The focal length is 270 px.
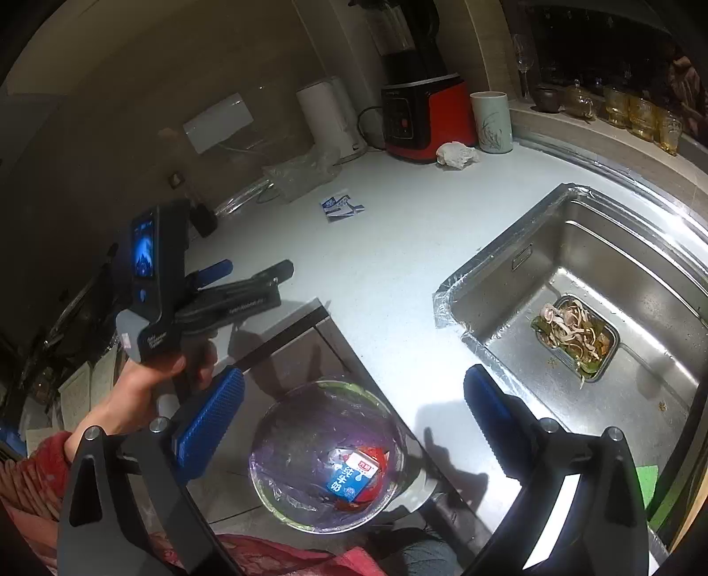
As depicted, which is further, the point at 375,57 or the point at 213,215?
the point at 213,215

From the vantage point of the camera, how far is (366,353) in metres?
0.293

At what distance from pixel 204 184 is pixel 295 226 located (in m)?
0.415

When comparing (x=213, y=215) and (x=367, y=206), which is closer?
(x=367, y=206)

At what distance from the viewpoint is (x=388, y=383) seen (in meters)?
0.260

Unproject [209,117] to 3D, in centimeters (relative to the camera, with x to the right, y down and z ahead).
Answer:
(-40.3, -48.7, 57.1)

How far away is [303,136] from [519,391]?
34.31 inches

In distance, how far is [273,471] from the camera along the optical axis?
0.391 m

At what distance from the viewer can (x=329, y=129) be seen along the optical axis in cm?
65.3

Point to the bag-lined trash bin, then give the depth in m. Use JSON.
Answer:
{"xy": [283, 500], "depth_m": 0.346}

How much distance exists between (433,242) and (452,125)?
34.1 cm

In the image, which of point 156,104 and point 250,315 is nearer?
point 250,315

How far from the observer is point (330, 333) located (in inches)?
17.76

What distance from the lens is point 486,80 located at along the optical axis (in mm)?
454

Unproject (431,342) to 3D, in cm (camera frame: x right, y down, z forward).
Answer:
(8.2, 5.4, 27.5)

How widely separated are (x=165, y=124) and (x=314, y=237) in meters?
0.609

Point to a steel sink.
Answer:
[597,283]

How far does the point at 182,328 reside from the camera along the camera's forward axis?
0.174 metres

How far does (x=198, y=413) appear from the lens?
76mm
